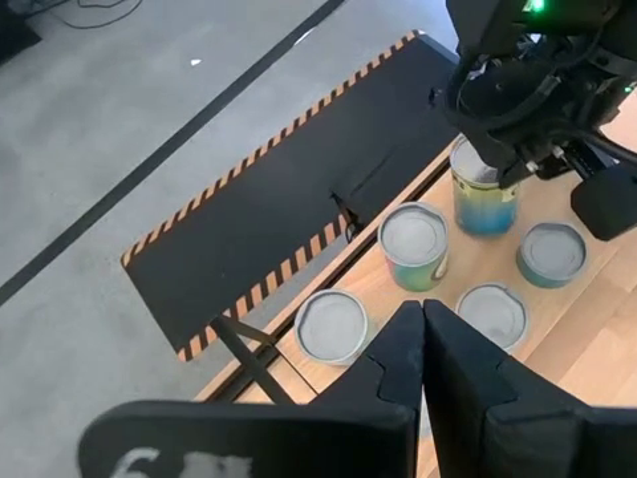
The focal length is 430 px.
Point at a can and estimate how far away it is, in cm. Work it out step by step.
Position in the image: (414, 226)
Endpoints: (382, 246), (446, 246)
Size in the image = 446 - 382 = 64 px
Real size: about 5.8 cm
Distance = focal length * real size / size in the image = 430 * 5.8 / 64 = 39.0 cm
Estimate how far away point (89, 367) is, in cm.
144.1
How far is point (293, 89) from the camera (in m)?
1.790
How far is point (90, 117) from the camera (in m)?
1.900
